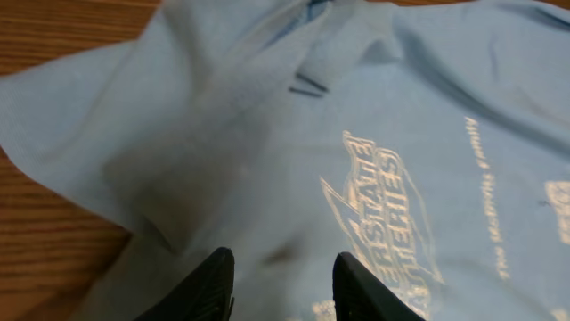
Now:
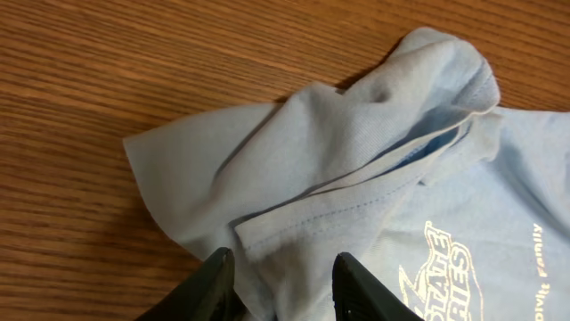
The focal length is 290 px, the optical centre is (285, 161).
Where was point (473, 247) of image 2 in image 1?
[401, 150]
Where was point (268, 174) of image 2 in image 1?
[145, 103]
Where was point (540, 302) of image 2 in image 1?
[486, 194]
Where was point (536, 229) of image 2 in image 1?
[470, 123]
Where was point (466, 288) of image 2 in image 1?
[402, 192]
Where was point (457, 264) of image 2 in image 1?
[387, 170]
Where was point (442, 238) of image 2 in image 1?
[365, 146]
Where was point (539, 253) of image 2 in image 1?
[477, 146]
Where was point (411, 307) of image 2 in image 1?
[343, 219]
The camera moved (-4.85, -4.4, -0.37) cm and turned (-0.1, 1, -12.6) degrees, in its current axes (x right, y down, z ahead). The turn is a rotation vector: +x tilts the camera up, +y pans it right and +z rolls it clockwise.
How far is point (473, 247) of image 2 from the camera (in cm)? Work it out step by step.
Match in image 1: (401, 150)
Lens distortion: small
Corrected for the turn = (401, 150) rotated by (0.1, -1, 12.6) degrees = (395, 174)
Disparity in x = 395 − 473 = -78 px
Pixels from centre = 395 − 285 = 110 px
Depth = (focal length × move right − pixels from centre × move ahead) / disparity = (290 × (-4.85) − 110 × (-0.37)) / (-78) = (-1406.5 − (-40.7)) / (-78) = -1365.8 / (-78) = 17.5 cm
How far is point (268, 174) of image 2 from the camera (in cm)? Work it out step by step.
Match in image 1: (145, 103)
Lens distortion: small
Corrected for the turn = (145, 103) rotated by (0.1, -1, 12.6) degrees = (155, 72)
Disparity in x = 155 − 268 = -113 px
Pixels from centre = 155 − 285 = -130 px
Depth = (focal length × move right − pixels from centre × move ahead) / disparity = (290 × (-4.85) − (-130) × (-0.37)) / (-113) = (-1406.5 − 48.1) / (-113) = -1454.6 / (-113) = 12.9 cm
